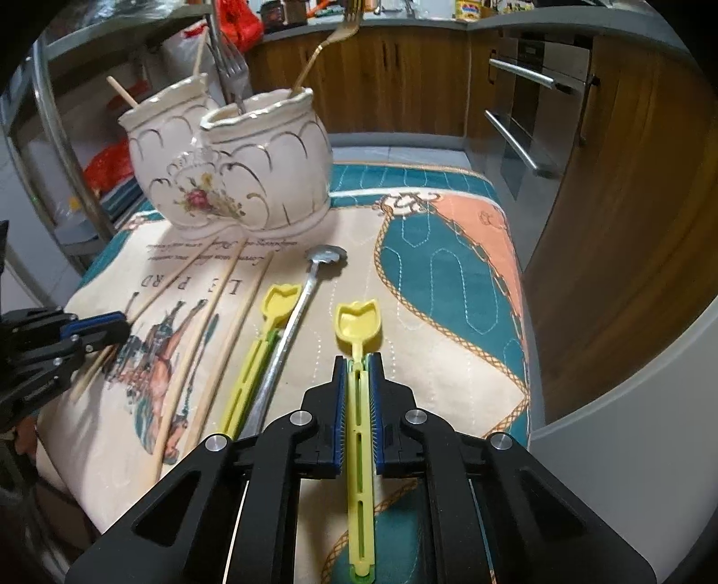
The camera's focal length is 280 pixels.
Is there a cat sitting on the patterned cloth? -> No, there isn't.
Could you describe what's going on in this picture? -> A black gripper is holding a yellow-green utensil over a surface covered with a printed cloth, where chopsticks and other utensils are laid out. Behind them stand two joined white pots with forks and sticks in them. Wooden kitchen cabinets and a built-in oven are in the background.
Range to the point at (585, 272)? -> 35.6 cm or so.
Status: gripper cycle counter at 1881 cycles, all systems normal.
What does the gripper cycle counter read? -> The gripper cycle counter reads 1881 cycles.
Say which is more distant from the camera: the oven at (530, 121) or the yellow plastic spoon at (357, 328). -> I think the oven.
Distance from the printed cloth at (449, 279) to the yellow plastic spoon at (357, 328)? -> approx 6.4 cm
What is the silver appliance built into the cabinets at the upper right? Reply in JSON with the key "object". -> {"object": "oven"}
